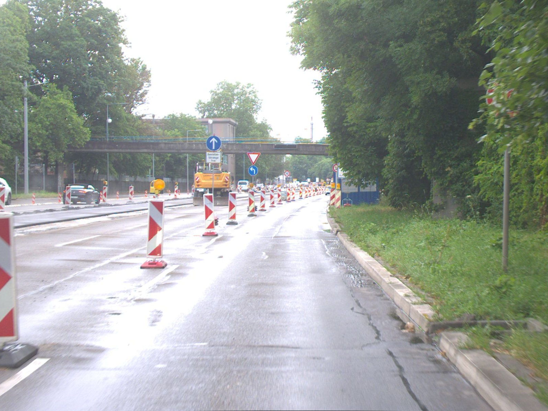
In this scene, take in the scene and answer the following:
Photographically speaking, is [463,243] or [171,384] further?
[463,243]

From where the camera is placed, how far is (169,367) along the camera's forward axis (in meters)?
9.86

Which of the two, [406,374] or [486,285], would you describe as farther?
[486,285]

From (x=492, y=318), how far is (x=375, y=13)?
2089 centimetres

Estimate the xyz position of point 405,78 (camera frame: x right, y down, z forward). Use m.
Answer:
(3.87, -3.72, 34.54)

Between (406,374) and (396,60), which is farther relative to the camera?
(396,60)

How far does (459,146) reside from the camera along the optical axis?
109 feet

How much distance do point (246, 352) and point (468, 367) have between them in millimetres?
2154

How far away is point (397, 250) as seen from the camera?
22.6 m

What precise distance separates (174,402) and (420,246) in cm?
1431

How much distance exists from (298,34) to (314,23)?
754 mm

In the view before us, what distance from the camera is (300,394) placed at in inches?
336

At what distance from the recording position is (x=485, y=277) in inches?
609

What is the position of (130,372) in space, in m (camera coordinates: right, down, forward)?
(-1.16, 1.35, 9.53)

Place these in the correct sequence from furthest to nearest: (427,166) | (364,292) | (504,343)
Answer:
(427,166)
(364,292)
(504,343)

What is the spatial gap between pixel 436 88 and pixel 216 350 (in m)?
21.5

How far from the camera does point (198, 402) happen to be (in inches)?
326

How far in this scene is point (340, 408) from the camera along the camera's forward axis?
8179 millimetres

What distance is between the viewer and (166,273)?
1946 centimetres

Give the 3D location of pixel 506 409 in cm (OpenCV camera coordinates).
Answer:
(157, 137, 791)

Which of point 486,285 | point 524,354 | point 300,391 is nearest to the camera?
point 300,391

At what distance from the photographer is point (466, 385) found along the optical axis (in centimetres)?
907

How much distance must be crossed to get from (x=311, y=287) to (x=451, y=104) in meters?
16.3
